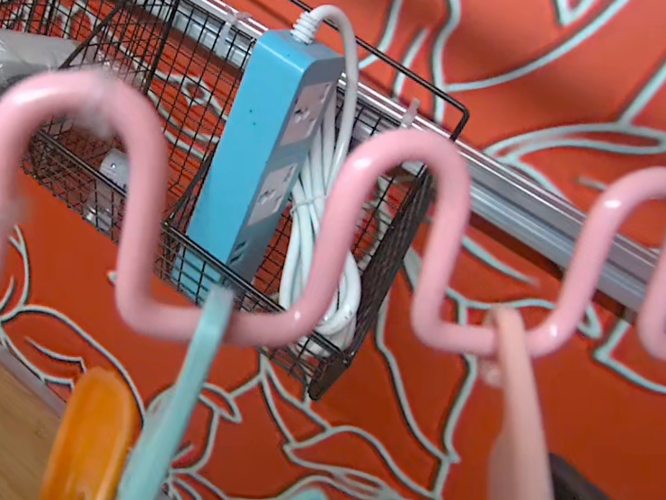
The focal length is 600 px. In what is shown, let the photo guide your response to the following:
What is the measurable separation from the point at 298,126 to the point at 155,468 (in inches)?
9.54

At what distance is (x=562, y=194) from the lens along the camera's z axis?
435mm

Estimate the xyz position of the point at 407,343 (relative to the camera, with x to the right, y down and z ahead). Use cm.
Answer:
(5.3, 6.4, 50.5)

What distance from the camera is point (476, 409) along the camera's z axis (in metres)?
0.505

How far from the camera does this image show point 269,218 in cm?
35.8

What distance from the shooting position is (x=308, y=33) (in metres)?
0.304

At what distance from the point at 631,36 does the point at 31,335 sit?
58.4 cm

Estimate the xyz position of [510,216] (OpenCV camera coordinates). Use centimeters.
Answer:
(11.0, -2.4, 41.6)

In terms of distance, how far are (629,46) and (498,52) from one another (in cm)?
7.4

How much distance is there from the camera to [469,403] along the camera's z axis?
1.658 ft

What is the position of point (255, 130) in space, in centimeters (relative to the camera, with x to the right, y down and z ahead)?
(-4.1, -5.9, 30.8)

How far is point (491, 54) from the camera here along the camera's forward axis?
41.7cm

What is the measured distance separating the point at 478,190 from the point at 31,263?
441 millimetres

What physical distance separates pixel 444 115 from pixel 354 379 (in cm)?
21.5

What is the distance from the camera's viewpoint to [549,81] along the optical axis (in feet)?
1.358

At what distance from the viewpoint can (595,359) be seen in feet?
1.528

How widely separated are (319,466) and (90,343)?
245 mm

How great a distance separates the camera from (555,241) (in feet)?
1.362
